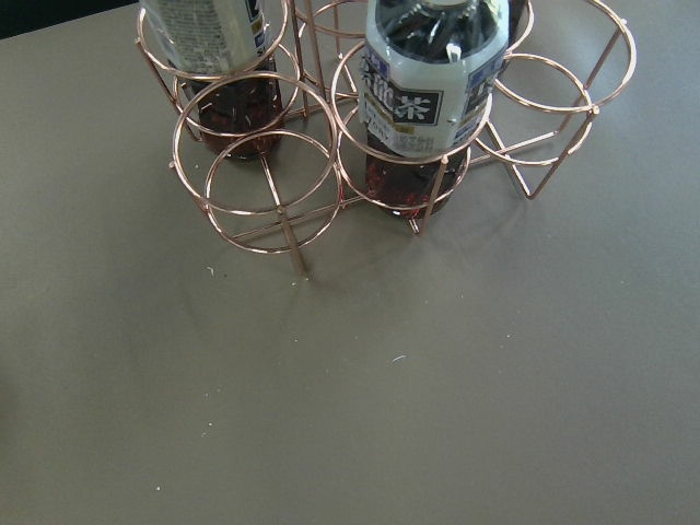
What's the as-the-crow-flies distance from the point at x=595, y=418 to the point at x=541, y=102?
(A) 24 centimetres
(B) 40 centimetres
A
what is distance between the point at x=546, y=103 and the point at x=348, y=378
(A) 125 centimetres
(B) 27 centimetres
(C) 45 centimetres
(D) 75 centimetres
B
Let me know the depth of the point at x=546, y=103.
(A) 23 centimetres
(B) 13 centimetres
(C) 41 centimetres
C
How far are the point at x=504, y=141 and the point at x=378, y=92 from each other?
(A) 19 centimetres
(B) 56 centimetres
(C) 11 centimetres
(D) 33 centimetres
A
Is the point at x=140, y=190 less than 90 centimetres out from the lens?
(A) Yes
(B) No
A
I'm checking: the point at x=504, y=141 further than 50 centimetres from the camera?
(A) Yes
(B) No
B
